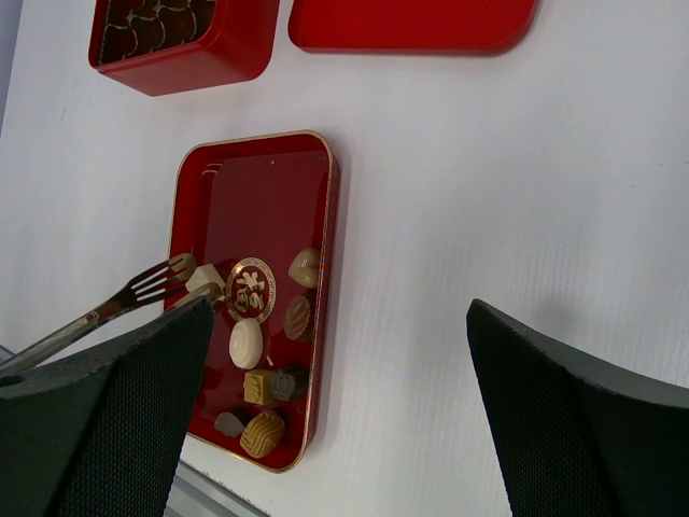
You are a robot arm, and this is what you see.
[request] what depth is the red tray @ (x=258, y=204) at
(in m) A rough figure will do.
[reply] 0.34
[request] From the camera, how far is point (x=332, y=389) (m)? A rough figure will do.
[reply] 0.29
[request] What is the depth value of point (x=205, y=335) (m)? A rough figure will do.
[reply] 0.14
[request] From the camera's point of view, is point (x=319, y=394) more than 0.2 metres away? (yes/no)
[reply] yes
